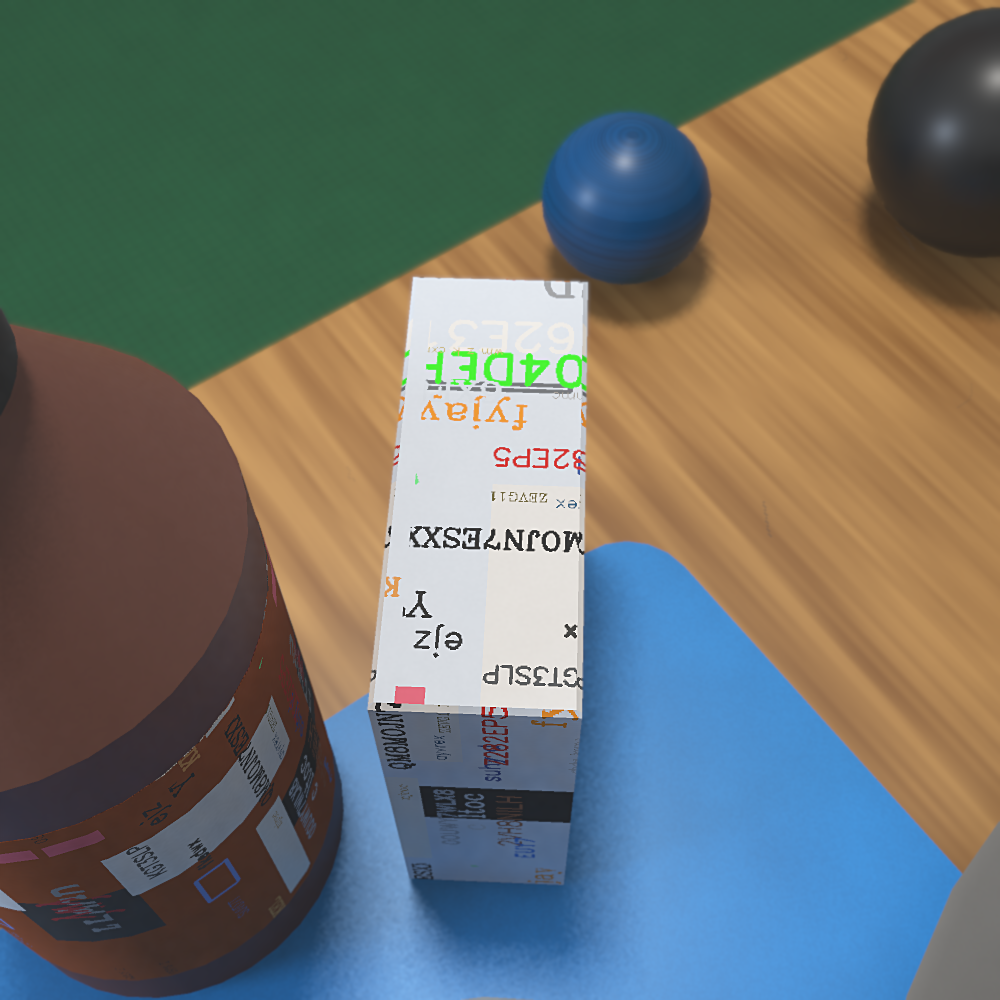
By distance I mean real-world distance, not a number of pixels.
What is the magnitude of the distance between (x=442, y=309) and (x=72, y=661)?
3.62 inches

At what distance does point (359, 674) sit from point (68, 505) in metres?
0.134

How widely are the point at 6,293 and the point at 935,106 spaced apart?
4.274 ft

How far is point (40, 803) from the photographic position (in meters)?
0.151

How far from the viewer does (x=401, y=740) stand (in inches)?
7.30

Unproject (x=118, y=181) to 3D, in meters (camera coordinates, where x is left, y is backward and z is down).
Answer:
(0.438, -1.507, -0.366)

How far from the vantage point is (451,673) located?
178 mm

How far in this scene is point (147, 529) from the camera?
5.86 inches

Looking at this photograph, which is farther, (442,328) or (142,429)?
(442,328)

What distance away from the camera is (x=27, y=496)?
13.7 cm

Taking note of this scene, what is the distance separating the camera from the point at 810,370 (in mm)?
308

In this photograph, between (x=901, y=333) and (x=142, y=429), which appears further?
(x=901, y=333)

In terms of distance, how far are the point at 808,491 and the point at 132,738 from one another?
0.181m

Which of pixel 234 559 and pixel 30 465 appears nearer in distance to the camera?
pixel 30 465

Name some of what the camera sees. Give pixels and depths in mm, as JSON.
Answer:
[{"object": "box", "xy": [485, 581], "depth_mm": 186}]

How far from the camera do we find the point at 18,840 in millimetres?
158

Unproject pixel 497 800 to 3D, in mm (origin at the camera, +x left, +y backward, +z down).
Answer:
(0, -205, 47)

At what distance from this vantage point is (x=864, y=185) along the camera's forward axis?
34.0cm
